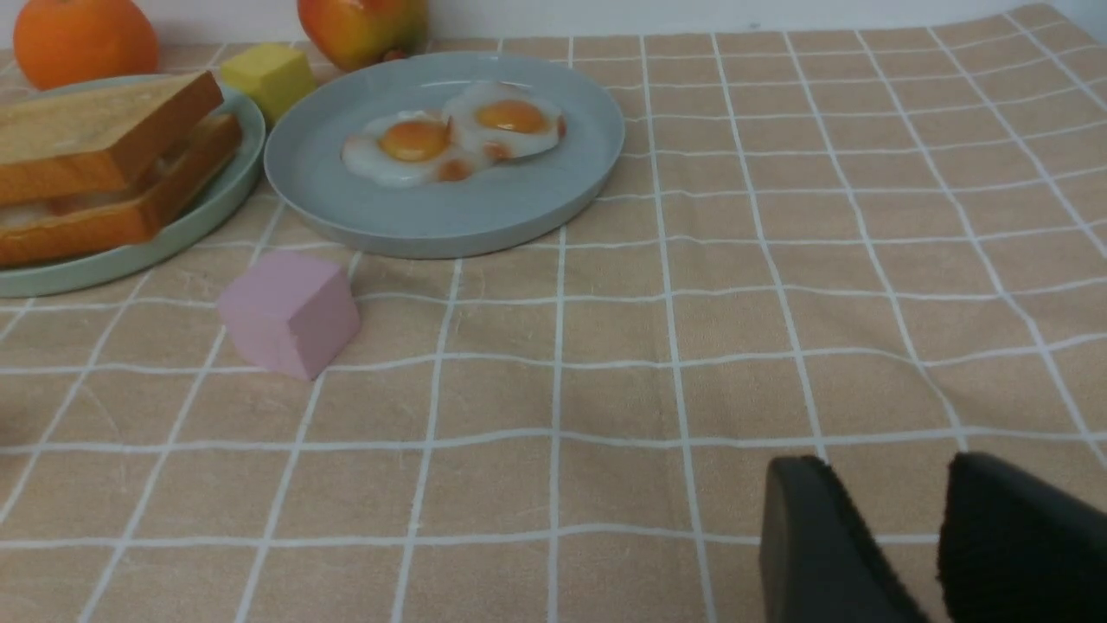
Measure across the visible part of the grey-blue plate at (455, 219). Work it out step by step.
Actual size ≈ 18.5 cm
Opposite edges: (266, 172), (624, 138)
Size in the image = √((624 − 266)² + (172 − 138)²) = 360 px
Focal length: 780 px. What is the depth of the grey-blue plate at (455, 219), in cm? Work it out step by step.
Distance from the camera = focal length × actual size ÷ size in the image = 780 × 18.5 ÷ 360 = 40.1 cm
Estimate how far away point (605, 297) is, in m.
0.345
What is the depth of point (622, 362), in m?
0.316
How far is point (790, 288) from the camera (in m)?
0.345
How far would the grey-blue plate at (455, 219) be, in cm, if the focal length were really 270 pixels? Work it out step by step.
Distance from the camera = focal length × actual size ÷ size in the image = 270 × 18.5 ÷ 360 = 13.9 cm
